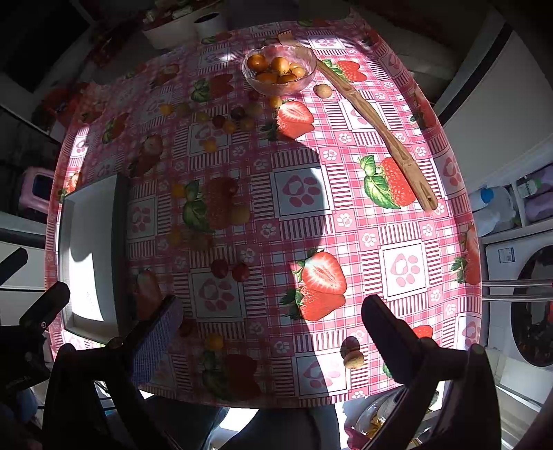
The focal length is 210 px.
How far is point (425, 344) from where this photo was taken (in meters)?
0.059

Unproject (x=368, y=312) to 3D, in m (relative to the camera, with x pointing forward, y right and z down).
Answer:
(0.095, 0.049, 0.038)

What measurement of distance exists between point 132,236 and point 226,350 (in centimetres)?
22.5

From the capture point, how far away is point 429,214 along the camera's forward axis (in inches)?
9.44

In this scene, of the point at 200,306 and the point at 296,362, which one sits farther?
the point at 200,306

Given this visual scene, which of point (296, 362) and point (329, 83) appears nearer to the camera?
point (296, 362)

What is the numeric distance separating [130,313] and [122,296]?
0.034m

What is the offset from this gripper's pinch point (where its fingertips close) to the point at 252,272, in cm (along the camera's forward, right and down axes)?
(13.0, -2.5, 0.8)

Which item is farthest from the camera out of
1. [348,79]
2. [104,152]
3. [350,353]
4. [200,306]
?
[104,152]

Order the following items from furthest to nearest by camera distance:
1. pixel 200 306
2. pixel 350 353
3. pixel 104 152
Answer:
1. pixel 104 152
2. pixel 200 306
3. pixel 350 353

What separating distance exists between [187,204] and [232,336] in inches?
7.49

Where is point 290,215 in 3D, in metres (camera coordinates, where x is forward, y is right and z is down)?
(0.265, 0.023, -0.026)

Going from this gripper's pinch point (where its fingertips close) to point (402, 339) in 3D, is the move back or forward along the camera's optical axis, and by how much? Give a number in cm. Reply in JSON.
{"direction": "back", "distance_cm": 6.5}

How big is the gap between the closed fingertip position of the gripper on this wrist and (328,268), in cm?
13.7

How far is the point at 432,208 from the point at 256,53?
36.8 cm

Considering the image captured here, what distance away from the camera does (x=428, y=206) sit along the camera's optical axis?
23.4 centimetres

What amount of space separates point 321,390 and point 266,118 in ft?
1.302

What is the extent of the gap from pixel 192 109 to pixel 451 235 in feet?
1.535

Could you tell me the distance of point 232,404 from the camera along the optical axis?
22.9 centimetres

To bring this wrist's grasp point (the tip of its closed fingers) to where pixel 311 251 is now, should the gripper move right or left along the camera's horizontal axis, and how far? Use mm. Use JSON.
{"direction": "right", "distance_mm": 47}

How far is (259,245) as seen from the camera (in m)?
0.263

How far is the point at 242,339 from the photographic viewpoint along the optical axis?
9.73 inches

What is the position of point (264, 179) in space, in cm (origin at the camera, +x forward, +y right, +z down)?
(27.6, -1.0, -7.5)

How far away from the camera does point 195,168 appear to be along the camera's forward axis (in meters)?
0.292

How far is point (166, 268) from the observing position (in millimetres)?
274

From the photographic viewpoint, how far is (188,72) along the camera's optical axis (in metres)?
0.338
